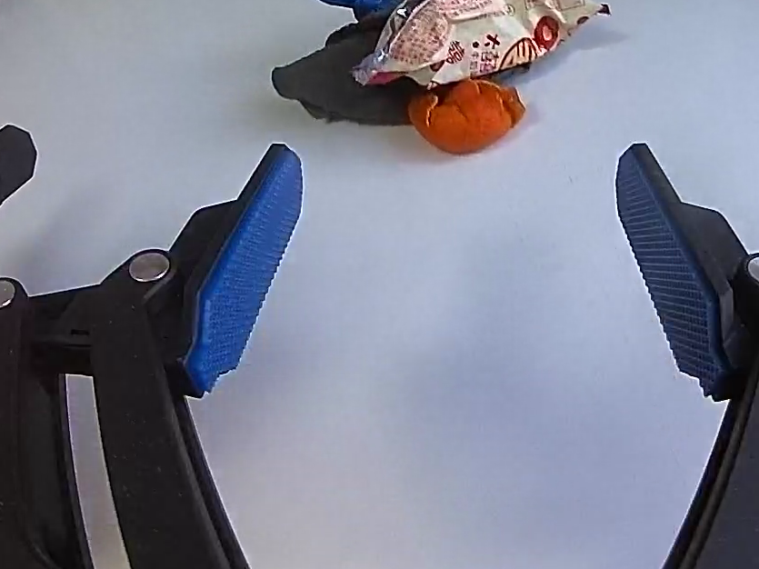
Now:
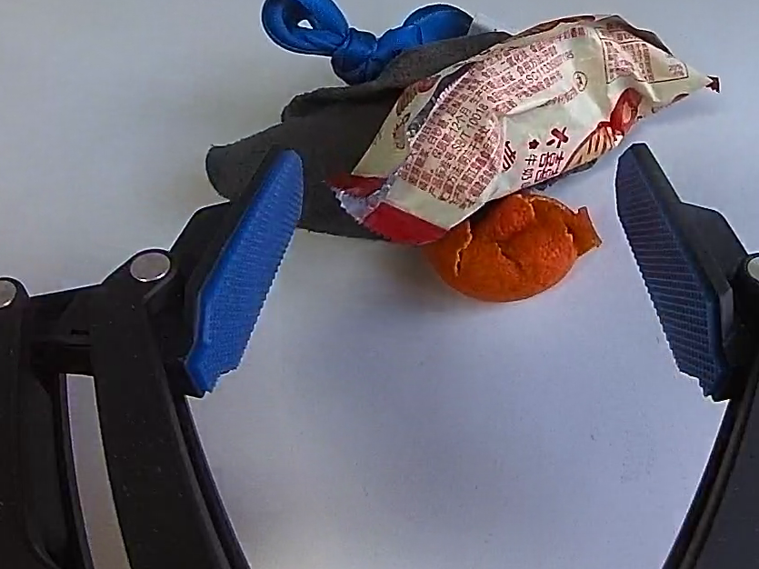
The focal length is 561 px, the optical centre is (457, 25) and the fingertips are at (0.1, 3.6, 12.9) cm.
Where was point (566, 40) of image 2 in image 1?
out of view
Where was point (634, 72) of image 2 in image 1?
[546, 2]
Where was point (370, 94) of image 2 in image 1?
[373, 23]
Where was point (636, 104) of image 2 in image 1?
[555, 28]
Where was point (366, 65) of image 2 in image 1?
[375, 10]
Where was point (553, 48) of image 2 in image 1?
out of view
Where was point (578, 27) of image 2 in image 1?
out of view
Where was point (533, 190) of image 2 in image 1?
[478, 77]
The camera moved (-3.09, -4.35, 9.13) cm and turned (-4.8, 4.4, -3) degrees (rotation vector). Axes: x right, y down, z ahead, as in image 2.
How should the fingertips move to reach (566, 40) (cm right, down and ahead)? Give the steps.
Match in image 1: out of view, so can't triangulate
Depth by eye ≈ 15.1 cm
Right of the camera = (x − centre x) × depth ÷ focal length = (566 − 457) × 15.1 ÷ 561 = 2.9 cm
Down from the camera = (y − centre y) × depth ÷ focal length = (40 − 25) × 15.1 ÷ 561 = 0.4 cm
Offset = (right, down, depth) − fingertips = (2.9, 0.4, 15.1) − (0.1, 3.6, 12.9) = (2.8, -3.2, 2.2) cm
Would the fingertips close on that exact spot? no
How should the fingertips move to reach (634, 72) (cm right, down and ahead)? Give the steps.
Match in image 1: (546, 2)
Lens distortion: small
With the camera's turn undone = (546, 2) rotated by (4.8, -4.4, 3) degrees = (505, -41)
Parallax in x = 505 − 634 = -129 px
Pixels from centre = 505 − 457 = 48 px
Depth = (focal length × move right − pixels from centre × move ahead) ÷ parallax = (561 × (-3.09) − 48 × 9.13) ÷ (-129) = (-1733.49 − 438.24) ÷ (-129) = -2171.73 ÷ (-129) = 16.8 cm
Right of the camera ≈ 5.5 cm
Down from the camera ≈ 1.5 cm
Offset = (right, down, depth) − fingertips = (5.5, 1.5, 16.8) − (0.1, 3.6, 12.9) = (5.4, -2.1, 3.9) cm
Would the fingertips close on that exact spot? no
